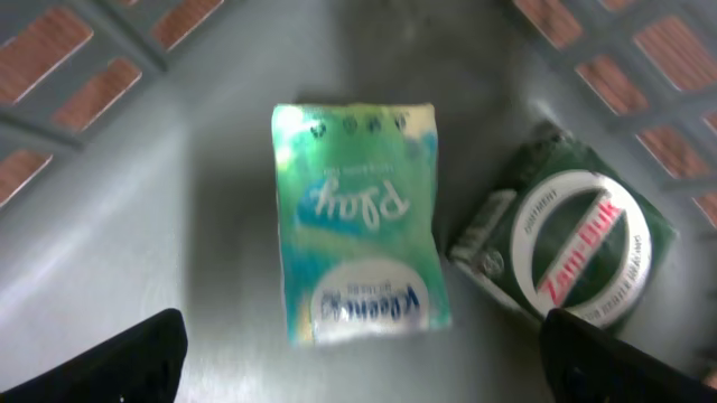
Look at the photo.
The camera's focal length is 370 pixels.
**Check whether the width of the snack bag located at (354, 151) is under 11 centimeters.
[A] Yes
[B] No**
A

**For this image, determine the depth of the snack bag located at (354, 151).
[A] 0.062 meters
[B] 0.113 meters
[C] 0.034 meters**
B

